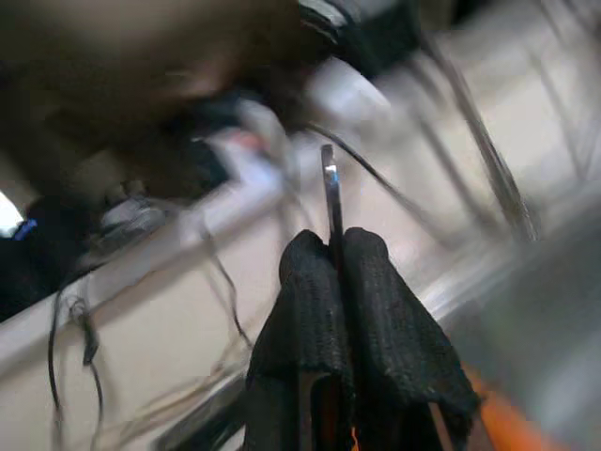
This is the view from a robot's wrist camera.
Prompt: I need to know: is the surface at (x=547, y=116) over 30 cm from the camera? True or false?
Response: True

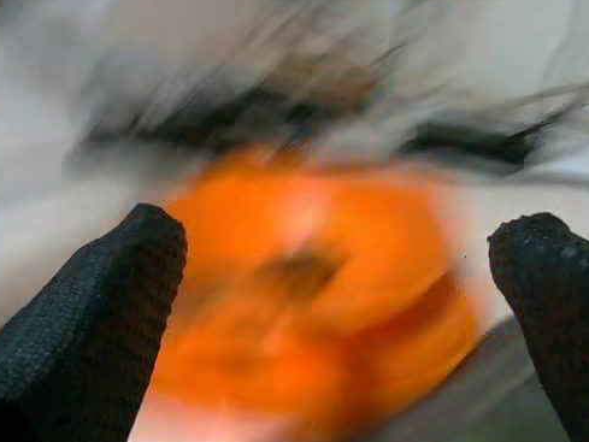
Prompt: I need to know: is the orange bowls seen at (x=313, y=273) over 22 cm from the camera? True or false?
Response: True

